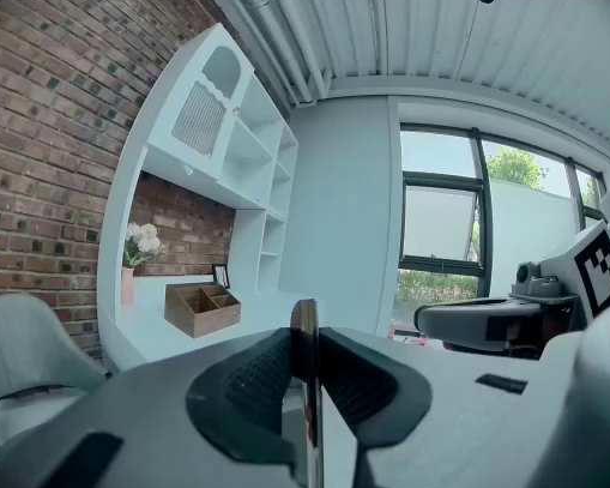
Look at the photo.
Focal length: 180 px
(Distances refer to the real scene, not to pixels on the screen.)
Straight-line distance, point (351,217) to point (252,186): eighty-five centimetres.
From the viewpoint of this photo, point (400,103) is one hundred forty-seven centimetres away.
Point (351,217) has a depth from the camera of one hundred forty-nine centimetres.
